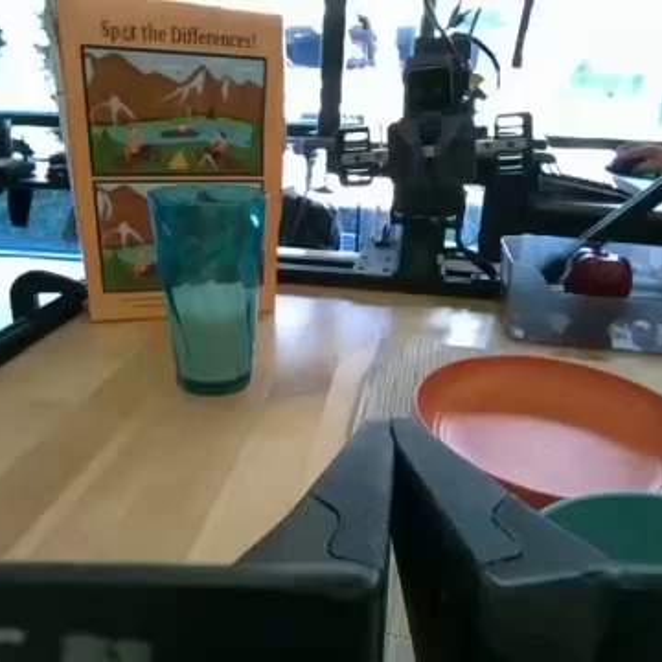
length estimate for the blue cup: 6.6 inches.
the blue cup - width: 2.9 inches.
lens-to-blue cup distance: 16.7 inches.
